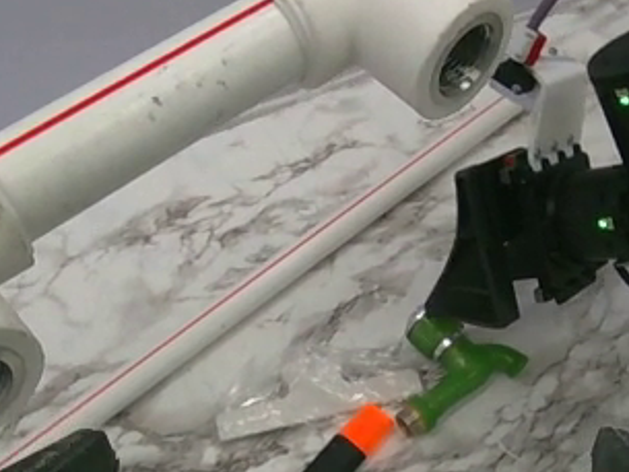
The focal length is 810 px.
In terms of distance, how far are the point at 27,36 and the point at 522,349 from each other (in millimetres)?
449

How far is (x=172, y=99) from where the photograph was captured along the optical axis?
0.684 ft

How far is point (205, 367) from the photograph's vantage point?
24.04 inches

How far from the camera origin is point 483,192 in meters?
0.475

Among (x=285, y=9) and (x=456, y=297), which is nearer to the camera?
(x=285, y=9)

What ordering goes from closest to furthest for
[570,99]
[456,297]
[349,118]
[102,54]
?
[570,99], [456,297], [102,54], [349,118]

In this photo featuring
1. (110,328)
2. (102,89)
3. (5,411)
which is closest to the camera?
(5,411)

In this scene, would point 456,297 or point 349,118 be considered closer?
point 456,297

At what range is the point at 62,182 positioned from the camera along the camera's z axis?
0.651 feet

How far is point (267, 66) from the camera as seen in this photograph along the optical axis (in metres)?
0.220

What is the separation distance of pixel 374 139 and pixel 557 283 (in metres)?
0.304

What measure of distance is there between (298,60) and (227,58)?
21 mm

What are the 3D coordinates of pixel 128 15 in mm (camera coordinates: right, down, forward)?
(-146, -173, 688)

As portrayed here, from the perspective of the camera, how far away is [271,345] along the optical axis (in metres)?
0.618

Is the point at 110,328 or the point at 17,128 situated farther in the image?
the point at 110,328

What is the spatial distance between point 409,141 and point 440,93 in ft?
1.727

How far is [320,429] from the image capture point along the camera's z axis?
0.566 m

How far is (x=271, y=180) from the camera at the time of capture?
730mm

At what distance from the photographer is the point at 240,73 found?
21.6cm

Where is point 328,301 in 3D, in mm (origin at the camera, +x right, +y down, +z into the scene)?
(12, 53, 639)

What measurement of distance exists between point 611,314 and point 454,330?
133 mm

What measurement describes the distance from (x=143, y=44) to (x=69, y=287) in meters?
0.210

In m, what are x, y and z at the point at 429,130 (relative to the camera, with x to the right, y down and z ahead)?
(0.107, -0.095, 0.753)
